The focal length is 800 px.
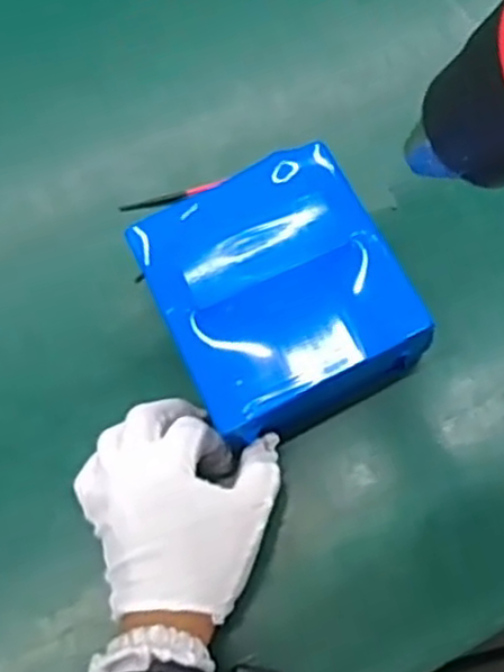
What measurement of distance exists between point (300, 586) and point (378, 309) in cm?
17.2

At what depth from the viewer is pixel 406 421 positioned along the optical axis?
1.702 feet

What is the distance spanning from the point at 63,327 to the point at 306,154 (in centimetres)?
20.3

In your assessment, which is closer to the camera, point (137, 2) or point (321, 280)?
point (321, 280)

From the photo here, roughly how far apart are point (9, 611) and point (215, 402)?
0.173m

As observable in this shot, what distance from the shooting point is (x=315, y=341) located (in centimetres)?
46.3

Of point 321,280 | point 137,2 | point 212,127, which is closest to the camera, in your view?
point 321,280

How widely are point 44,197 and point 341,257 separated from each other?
24.6 cm

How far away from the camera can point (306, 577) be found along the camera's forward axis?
19.42 inches

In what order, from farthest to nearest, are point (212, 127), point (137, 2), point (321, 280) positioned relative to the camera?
point (137, 2) > point (212, 127) > point (321, 280)

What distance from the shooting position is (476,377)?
0.520 m

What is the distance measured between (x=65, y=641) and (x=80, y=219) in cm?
27.4

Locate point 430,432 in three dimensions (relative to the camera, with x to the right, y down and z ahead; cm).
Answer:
(11.6, 6.1, 51.3)

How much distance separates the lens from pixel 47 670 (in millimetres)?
487

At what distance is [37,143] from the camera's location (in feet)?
2.093

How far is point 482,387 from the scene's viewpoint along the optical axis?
0.517m

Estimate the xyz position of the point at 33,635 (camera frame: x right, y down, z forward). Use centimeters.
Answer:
(-12.3, 16.9, 49.3)

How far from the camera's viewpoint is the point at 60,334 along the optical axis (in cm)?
55.4

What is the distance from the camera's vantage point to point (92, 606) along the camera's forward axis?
50.0 centimetres

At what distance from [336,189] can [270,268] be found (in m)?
0.067

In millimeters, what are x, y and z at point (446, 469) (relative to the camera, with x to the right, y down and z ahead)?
(123, 83, 503)

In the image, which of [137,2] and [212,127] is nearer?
[212,127]
